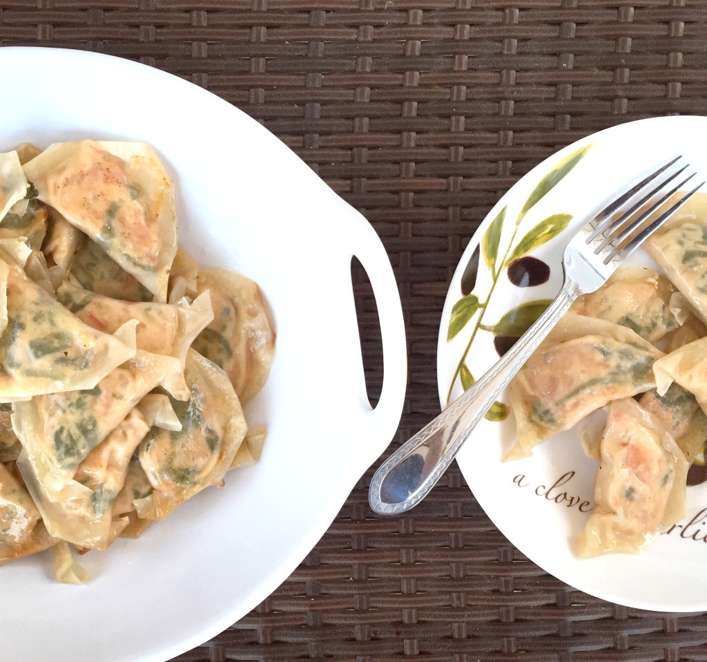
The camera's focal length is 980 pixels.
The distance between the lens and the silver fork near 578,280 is 40.8 cm.
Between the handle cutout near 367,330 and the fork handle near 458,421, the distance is 6.7 cm.
